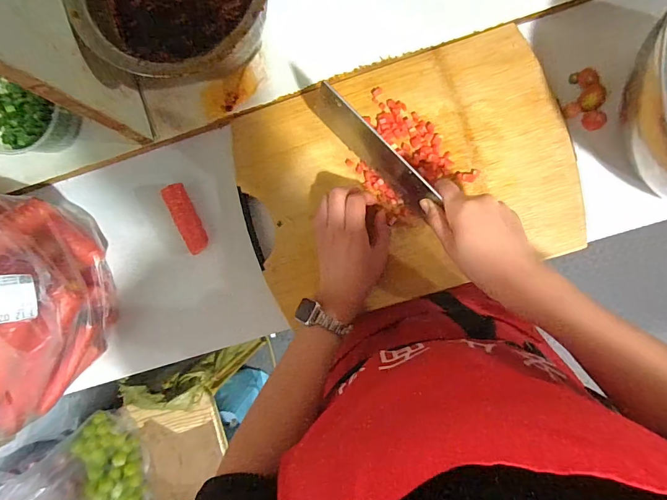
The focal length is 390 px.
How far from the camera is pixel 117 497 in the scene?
0.90 m

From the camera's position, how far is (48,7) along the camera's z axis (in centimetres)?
36.4

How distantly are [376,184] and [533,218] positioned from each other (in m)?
0.19

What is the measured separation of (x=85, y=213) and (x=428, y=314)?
0.47m

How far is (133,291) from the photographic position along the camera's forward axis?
0.51 m

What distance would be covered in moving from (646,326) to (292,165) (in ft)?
4.83

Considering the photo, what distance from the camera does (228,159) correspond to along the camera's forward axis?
20.38 inches

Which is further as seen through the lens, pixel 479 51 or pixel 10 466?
pixel 10 466

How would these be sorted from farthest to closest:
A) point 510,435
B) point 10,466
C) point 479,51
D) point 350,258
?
point 10,466
point 479,51
point 350,258
point 510,435

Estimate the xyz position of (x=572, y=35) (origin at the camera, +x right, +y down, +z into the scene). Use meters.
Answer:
(0.279, -0.250, 0.460)

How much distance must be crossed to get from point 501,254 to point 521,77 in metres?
0.25

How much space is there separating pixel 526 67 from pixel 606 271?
1.20 m

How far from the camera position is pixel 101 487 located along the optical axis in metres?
0.89

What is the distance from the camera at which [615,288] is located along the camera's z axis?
4.518 feet

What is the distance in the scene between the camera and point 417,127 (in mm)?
469

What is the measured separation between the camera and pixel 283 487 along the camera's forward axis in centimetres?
24.5

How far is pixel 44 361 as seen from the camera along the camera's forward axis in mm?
436

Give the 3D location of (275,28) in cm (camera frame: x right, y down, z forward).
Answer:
(-7.1, -27.2, 48.3)

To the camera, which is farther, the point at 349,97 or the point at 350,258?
the point at 349,97

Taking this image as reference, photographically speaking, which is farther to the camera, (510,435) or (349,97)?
(349,97)

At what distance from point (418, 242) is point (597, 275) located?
1.24 metres

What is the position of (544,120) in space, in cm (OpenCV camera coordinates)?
(24.6, -15.1, 45.9)

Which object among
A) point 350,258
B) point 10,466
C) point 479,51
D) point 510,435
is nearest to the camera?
point 510,435
